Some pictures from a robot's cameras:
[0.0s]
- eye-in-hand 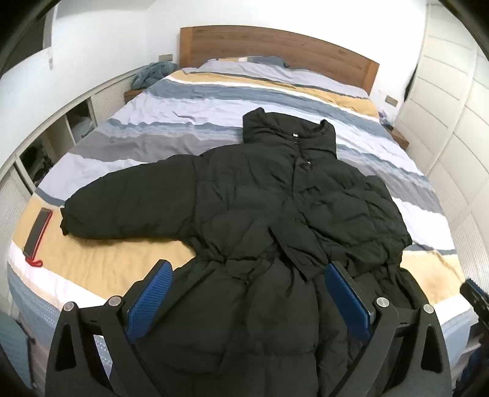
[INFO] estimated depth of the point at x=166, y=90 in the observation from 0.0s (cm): 87
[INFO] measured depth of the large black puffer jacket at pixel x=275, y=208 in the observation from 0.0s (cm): 36
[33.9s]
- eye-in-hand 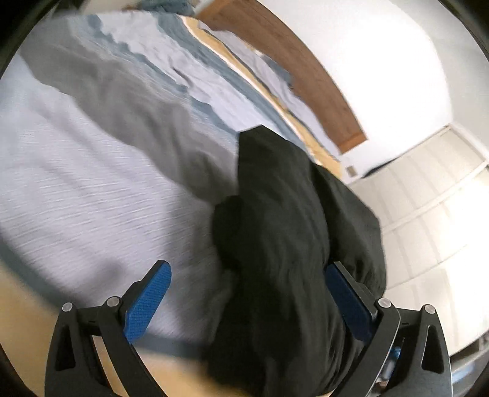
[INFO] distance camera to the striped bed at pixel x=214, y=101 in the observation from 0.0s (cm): 80
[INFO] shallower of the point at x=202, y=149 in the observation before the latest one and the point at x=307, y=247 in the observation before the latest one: point at x=307, y=247 in the observation before the latest one
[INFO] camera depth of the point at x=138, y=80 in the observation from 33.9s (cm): 26
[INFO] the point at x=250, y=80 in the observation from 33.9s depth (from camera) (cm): 86
